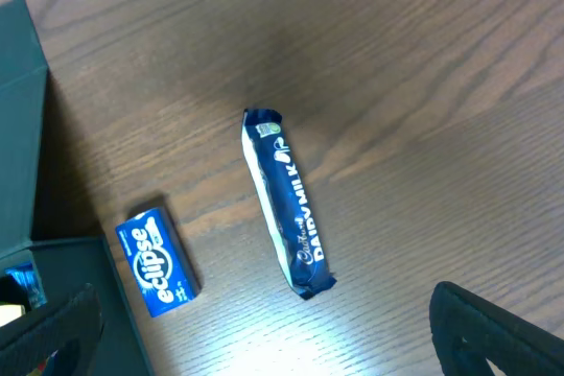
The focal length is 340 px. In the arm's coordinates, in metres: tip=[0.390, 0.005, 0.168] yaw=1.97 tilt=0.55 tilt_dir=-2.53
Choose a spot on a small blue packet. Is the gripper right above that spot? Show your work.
Small blue packet: pixel (282, 197)
Spot straight below the gripper: (288, 257)
Error right in the image ≈ -0.003 m
Error up in the image ≈ 0.044 m
Image right, in the arm's axes = (cos(yaw), sin(yaw)) = (cos(1.97), sin(1.97)) = (-0.389, 0.921)
Image up, in the arm's axes = (-sin(yaw), cos(yaw)) = (-0.921, -0.389)
Move = error right · image right + error up · image up = -0.003 · (-0.389, 0.921) + 0.044 · (-0.921, -0.389) = (-0.039, -0.020) m
Goal = tip + move = (0.390, 0.005) + (-0.039, -0.020) = (0.351, -0.015) m
Distance to move = √((-0.039)² + (-0.020)²) = 0.044 m
Lined up (within 0.02 m)? 0.044 ≥ 0.02, so no
